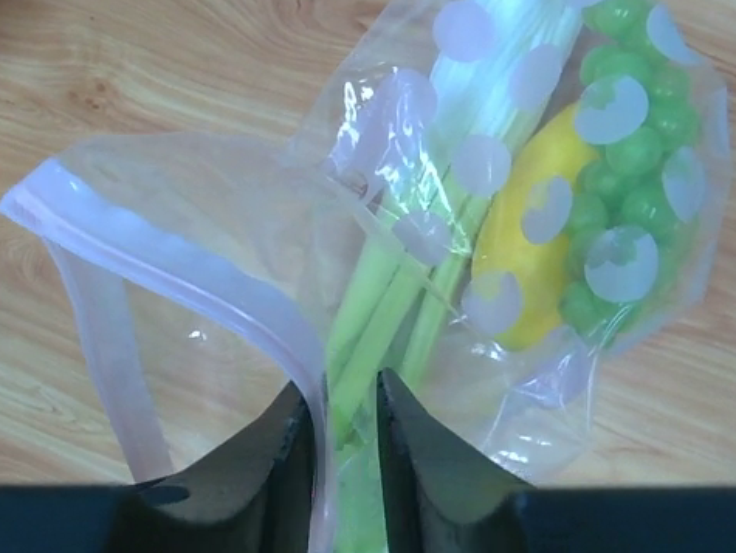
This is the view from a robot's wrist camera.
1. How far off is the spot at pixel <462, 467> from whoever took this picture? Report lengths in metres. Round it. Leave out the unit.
0.09
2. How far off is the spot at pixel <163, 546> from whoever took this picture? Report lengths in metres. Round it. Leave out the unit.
0.04
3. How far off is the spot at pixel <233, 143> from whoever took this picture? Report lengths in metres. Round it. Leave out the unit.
0.34
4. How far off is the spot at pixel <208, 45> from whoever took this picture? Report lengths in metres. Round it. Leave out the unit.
0.35
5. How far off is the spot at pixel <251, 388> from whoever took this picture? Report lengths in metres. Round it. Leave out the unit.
0.35
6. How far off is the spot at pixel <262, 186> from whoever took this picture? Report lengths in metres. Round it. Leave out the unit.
0.34
